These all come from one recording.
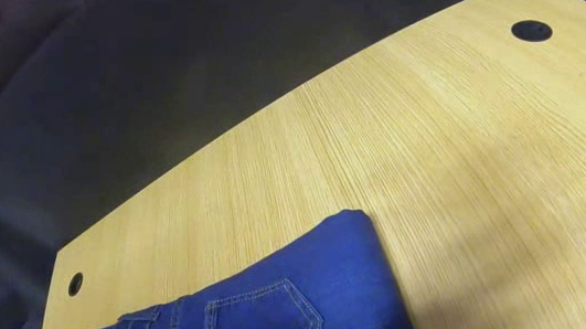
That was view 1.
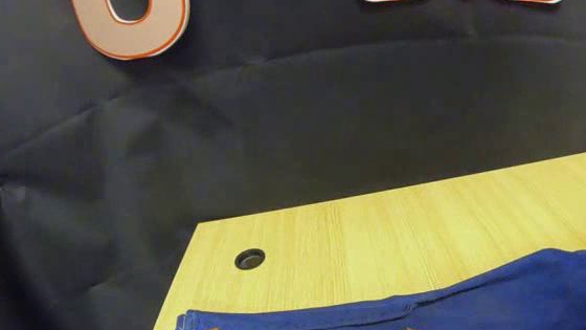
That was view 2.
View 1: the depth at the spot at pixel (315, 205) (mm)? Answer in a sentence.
Relative to the camera, the spot at pixel (315, 205) sits at a depth of 367mm.
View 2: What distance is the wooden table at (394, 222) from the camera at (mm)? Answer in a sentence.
The estimated depth of the wooden table at (394, 222) from the camera is 573mm.
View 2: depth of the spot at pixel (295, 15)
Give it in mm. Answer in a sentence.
The picture puts the spot at pixel (295, 15) at a depth of 457mm.
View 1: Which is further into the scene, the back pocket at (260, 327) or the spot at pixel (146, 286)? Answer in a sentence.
Of the back pocket at (260, 327) and the spot at pixel (146, 286), the more distant from the viewpoint is the spot at pixel (146, 286).
